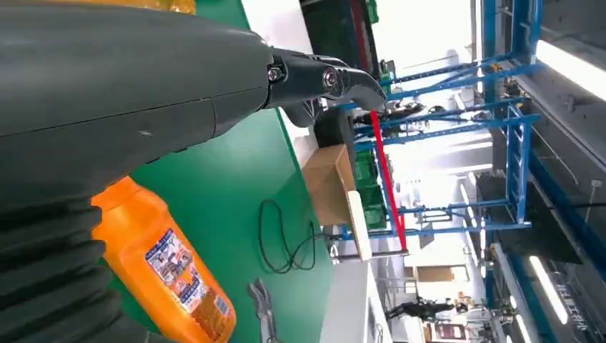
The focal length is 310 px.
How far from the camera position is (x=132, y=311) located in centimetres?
36.6
